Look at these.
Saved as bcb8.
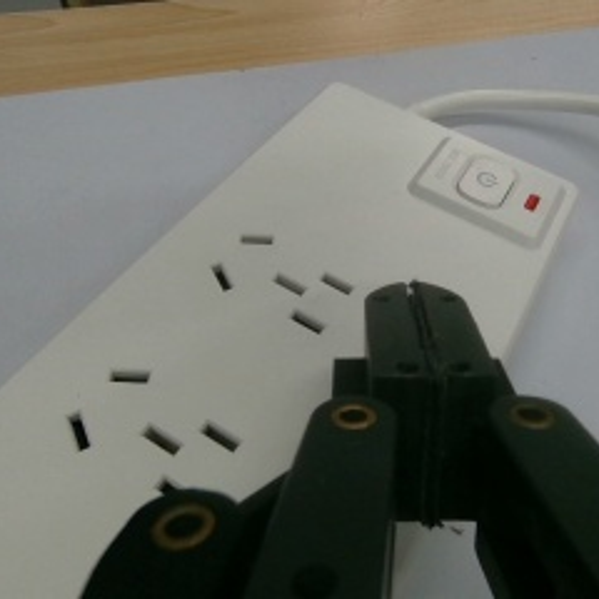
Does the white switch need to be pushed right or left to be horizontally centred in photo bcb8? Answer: Left.
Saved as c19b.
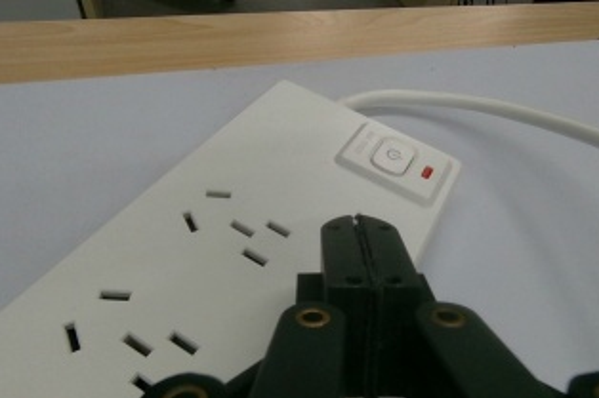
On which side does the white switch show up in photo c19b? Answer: Right.
